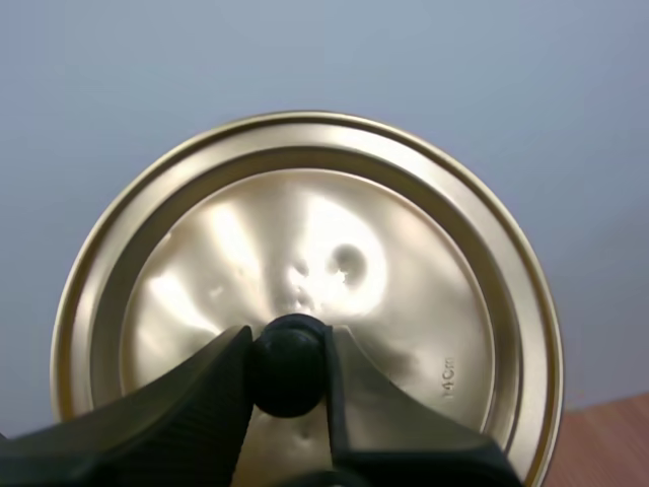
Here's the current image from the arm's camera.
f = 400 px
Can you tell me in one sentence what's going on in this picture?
A gripper is holding a shiny gold-coloured metal lid by its black knob, in front of a plain pale blue-grey background.

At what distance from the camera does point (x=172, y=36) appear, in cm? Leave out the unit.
33.3

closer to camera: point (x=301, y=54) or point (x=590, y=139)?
point (x=301, y=54)

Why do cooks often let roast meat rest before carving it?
Resting helps the meat hold on to its juices when it is cut.

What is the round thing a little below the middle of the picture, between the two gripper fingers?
A black knob

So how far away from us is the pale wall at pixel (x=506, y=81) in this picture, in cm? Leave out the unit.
36.3

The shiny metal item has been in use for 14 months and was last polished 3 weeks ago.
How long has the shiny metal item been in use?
14 months

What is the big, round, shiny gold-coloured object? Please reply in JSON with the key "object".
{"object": "lid"}

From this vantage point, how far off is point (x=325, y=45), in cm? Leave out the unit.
34.4

